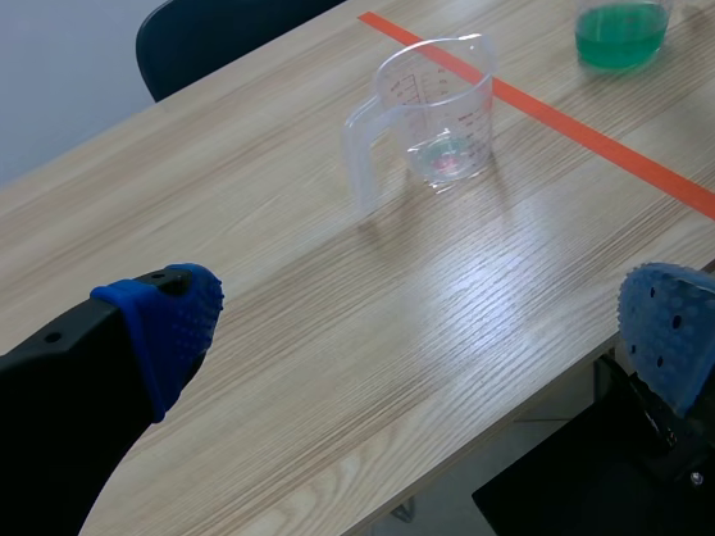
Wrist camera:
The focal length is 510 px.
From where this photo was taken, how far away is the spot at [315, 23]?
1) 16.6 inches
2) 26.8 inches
2

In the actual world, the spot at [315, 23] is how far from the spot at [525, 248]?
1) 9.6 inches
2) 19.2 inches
2

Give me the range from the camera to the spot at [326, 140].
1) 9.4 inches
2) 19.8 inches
2

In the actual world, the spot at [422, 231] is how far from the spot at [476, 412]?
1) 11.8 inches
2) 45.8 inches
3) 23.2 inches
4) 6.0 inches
4

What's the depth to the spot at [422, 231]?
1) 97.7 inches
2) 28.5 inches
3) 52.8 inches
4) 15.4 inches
4

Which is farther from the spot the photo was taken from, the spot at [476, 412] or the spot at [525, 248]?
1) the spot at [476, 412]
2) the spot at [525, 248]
2

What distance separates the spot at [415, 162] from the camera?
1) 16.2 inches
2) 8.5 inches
1

